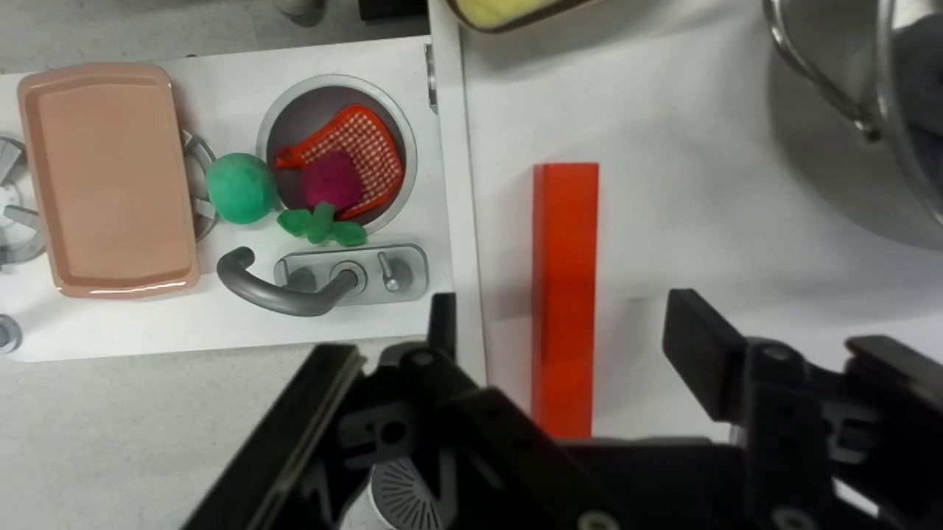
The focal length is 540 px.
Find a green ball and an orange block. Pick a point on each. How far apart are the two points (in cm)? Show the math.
Green ball: pixel (240, 181), depth ≈ 49.7 cm
Orange block: pixel (564, 181), depth ≈ 15.2 cm
Difference in the image plane ≈ 24.3 cm
Depth difference = 49.7 − 15.2 = 34.5 cm
Total distance = √(difference in the image plane² + depth difference²) = √(24.3² + 34.5²) = 42.2 cm
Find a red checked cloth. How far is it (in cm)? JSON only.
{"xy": [355, 135], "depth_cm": 57.5}
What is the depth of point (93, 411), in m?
1.078
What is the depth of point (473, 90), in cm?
17.1
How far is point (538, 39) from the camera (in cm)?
16.9
